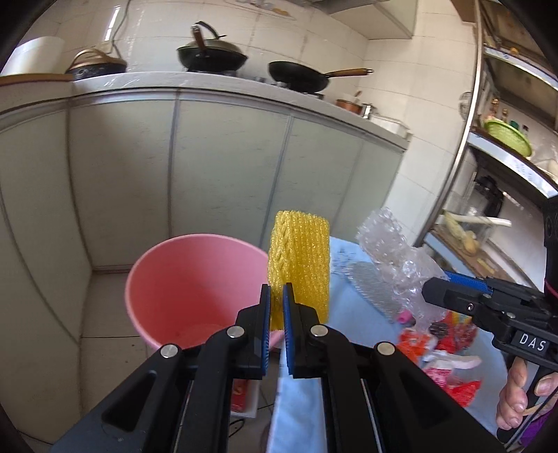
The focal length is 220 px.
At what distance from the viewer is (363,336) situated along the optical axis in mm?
258

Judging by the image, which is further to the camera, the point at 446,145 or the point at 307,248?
the point at 446,145

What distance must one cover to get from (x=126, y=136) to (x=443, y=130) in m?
1.392

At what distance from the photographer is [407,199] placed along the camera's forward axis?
3.492 feet

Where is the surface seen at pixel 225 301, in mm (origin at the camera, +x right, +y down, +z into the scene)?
(-102, 129, 405)

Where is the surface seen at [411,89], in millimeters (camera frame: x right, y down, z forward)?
(804, -884, 870)

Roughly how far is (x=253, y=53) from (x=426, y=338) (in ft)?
4.600

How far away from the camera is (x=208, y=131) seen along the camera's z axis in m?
0.604

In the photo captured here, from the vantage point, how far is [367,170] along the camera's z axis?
3.254 feet

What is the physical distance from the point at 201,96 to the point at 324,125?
0.477m

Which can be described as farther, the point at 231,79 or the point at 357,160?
the point at 357,160

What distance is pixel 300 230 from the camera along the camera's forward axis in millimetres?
139

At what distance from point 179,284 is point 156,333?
106 mm

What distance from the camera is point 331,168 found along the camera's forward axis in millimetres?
895

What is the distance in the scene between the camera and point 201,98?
0.528m

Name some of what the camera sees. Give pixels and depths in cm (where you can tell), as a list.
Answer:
- round pink bucket (181, 289): 35.1 cm
- ribbed yellow foam net (298, 264)

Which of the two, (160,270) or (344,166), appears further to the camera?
(344,166)

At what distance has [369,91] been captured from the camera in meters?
1.149
